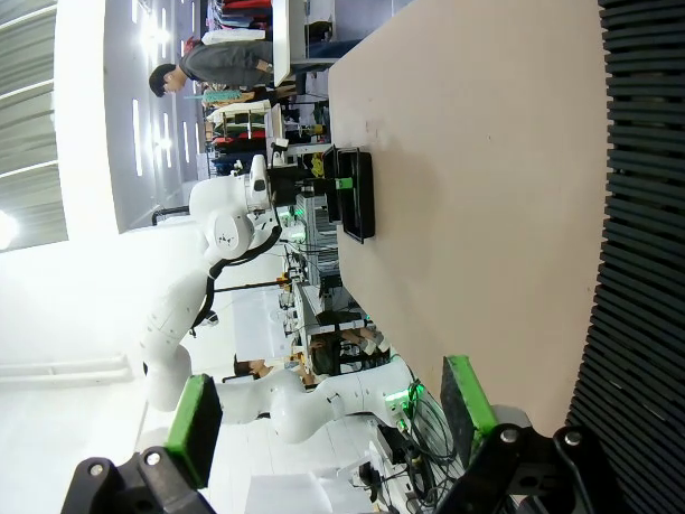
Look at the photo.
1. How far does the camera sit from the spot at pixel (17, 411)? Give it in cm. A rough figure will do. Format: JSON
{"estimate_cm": 340}
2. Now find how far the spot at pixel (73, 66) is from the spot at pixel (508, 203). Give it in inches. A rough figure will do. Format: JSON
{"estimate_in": 180}
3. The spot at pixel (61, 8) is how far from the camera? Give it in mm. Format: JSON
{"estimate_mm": 2983}
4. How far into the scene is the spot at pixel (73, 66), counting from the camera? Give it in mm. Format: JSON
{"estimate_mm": 3239}
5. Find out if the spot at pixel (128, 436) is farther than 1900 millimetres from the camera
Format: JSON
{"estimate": true}
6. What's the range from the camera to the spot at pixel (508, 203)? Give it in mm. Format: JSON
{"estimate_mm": 375}
